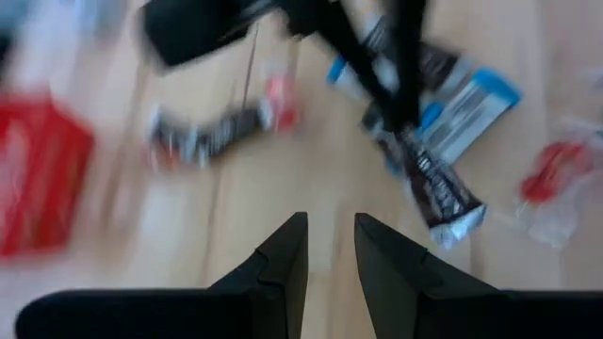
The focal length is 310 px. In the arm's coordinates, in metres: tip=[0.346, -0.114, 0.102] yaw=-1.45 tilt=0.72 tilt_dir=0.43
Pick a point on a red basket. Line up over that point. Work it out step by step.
Red basket: pixel (47, 142)
Where the gripper would land: (360, 250)
Error right in the picture ≈ -0.252 m
Error up in the picture ≈ 0.091 m
Picture right, in the arm's axes = (cos(yaw), sin(yaw)) = (cos(-1.45), sin(-1.45)) = (0.121, -0.993)
Picture up, in the arm's axes = (-sin(yaw), cos(yaw)) = (0.993, 0.121)
Move = error right × picture right + error up × picture up = -0.252 × (0.121, -0.993) + 0.091 × (0.993, 0.121) = (0.060, 0.261) m
New position = tip + move = (0.346, -0.114) + (0.060, 0.261) = (0.406, 0.147) m
Length of the move = √(0.060² + 0.261²) = 0.268 m
Already lined up (within 0.02 m)? 0.268 ≥ 0.02, so no
